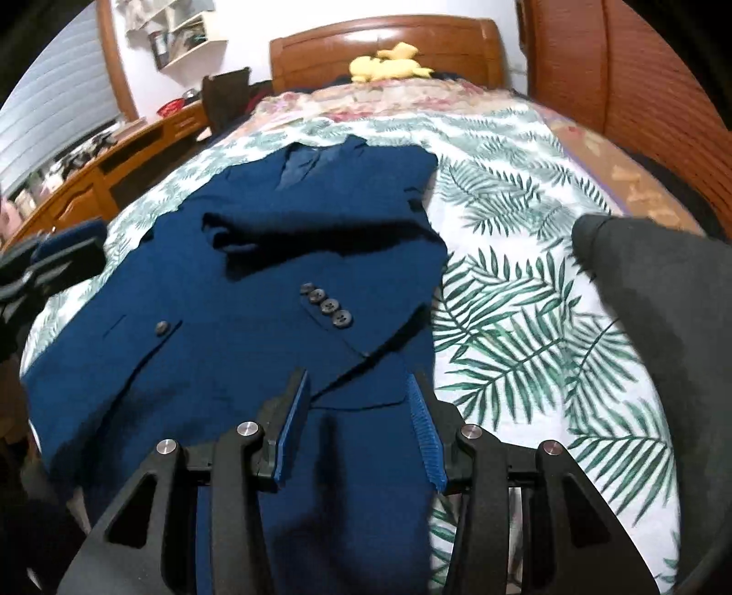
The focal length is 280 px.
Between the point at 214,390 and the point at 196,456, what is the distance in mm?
114

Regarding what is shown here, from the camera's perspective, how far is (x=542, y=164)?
13.31 inches

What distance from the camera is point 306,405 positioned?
0.336ft

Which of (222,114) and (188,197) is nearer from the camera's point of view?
(188,197)

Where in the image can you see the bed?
[526, 293]

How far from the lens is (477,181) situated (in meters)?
0.32

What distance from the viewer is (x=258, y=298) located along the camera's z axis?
0.717ft

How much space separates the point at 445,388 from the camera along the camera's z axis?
14.7 centimetres

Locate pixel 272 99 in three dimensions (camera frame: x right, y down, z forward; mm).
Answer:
(-488, -1179, 1261)

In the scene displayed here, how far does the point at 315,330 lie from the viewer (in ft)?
0.60

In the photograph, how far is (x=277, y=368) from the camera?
6.50 inches

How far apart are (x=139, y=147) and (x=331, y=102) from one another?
1094mm

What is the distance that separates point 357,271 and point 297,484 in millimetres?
159

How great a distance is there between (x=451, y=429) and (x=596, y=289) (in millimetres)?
213

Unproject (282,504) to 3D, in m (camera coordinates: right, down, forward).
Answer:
(-0.036, 0.099, 0.110)

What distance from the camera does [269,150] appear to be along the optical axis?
1.982 feet

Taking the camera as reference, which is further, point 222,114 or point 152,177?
point 152,177

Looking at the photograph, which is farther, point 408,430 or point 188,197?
point 188,197
